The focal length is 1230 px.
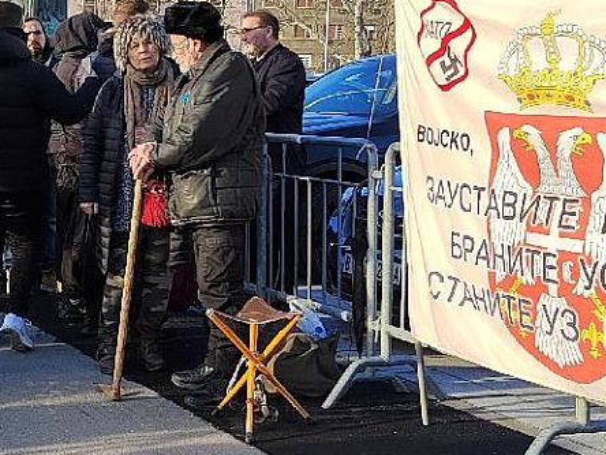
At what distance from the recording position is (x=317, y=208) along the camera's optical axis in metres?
7.37

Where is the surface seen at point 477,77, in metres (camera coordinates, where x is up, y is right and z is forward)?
(0.63, 0.73, 5.14)

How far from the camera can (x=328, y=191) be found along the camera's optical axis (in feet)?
23.8

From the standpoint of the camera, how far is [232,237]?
247 inches

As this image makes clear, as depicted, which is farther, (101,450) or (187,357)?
(187,357)

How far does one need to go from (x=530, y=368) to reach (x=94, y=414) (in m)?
2.34

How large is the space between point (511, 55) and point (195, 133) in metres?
1.79

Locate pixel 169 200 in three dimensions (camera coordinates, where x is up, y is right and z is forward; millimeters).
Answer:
(143, -694, 6407)

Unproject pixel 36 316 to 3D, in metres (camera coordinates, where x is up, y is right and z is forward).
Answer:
(-0.62, -1.88, 8.72)

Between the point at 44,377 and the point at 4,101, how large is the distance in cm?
167

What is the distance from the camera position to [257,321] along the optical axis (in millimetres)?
5957

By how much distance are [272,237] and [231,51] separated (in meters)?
1.85

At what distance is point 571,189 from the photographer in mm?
4682

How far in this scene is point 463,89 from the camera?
5.23 meters

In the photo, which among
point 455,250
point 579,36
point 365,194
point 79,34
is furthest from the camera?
point 79,34

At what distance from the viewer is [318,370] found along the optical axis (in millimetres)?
6552

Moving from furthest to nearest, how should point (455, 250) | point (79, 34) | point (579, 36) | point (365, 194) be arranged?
point (79, 34) → point (365, 194) → point (455, 250) → point (579, 36)

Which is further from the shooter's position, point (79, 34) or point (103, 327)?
point (79, 34)

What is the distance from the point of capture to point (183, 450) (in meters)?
5.66

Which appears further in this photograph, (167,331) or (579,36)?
(167,331)

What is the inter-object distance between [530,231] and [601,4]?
966 mm

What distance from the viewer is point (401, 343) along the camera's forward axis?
25.0 ft

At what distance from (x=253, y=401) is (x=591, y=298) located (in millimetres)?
1909
